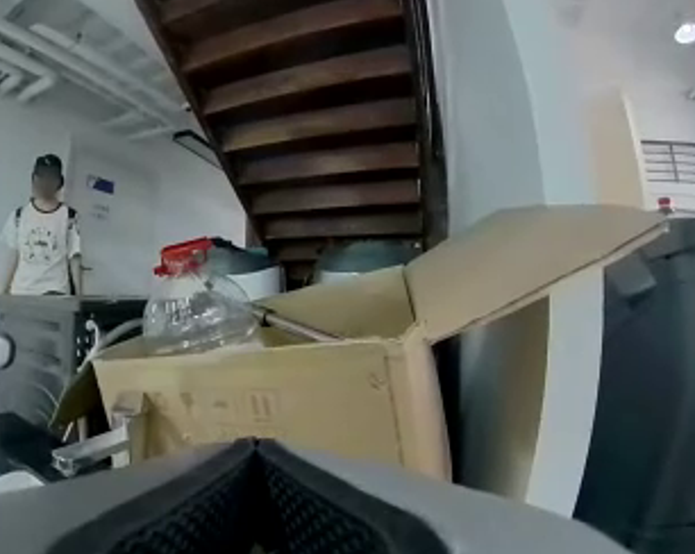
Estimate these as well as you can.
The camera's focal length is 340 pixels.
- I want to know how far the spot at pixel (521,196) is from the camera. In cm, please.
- 67.7 cm
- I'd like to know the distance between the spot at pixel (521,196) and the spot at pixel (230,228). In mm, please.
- 3652 mm
